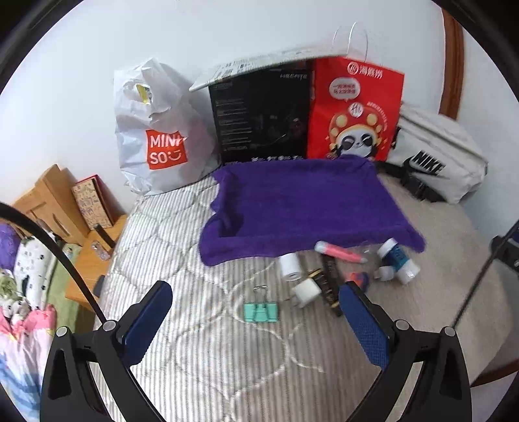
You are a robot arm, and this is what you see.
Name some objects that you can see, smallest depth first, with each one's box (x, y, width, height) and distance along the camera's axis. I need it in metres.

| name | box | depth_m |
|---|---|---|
| white cube charger | [291, 278, 30, 30] | 0.242 |
| teal binder clip | [244, 286, 34, 36] | 0.247 |
| white blue bottle | [377, 238, 43, 47] | 0.255 |
| white cylindrical roll | [278, 253, 25, 28] | 0.268 |
| pink tube | [314, 241, 53, 23] | 0.283 |
| white plastic bag | [114, 58, 104, 137] | 0.334 |
| red paper bag | [307, 57, 97, 104] | 0.339 |
| purple towel | [199, 155, 226, 111] | 0.369 |
| black box | [209, 62, 102, 102] | 0.377 |
| brown book | [72, 175, 42, 55] | 0.540 |

